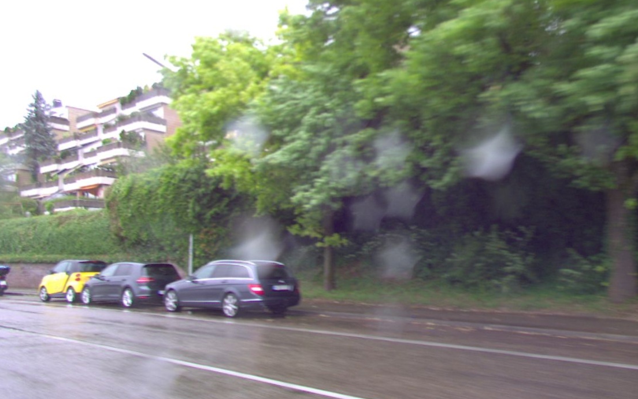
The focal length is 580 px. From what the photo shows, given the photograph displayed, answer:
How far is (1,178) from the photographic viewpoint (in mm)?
69203

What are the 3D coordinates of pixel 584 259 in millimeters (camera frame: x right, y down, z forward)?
(8034, 1733, 16533)

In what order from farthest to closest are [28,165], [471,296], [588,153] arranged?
[28,165] → [471,296] → [588,153]

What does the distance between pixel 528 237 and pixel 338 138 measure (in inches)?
251

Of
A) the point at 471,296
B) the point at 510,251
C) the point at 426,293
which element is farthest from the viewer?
the point at 426,293

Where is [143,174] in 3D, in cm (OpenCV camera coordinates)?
(-747, -97, 2627)

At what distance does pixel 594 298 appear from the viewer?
1356 cm

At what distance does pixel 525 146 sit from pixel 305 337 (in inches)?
287

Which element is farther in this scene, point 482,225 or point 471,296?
point 482,225

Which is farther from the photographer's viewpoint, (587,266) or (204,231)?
(204,231)

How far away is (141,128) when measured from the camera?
57.2m

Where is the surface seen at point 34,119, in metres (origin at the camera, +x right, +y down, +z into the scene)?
(-33.38, -9.04, 74.53)

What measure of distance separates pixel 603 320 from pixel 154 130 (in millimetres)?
51554

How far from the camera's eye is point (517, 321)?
41.2 ft

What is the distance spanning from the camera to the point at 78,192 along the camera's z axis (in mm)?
57864

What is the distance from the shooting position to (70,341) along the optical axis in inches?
441

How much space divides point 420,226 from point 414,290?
17.6 ft

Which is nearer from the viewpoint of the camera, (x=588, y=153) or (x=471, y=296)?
(x=588, y=153)

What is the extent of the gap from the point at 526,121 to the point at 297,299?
8.63 m

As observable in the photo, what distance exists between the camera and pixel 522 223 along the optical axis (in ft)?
55.9

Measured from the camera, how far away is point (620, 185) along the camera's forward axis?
13.2m

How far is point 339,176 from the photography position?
13.8 m

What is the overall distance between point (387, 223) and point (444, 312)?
33.1 ft
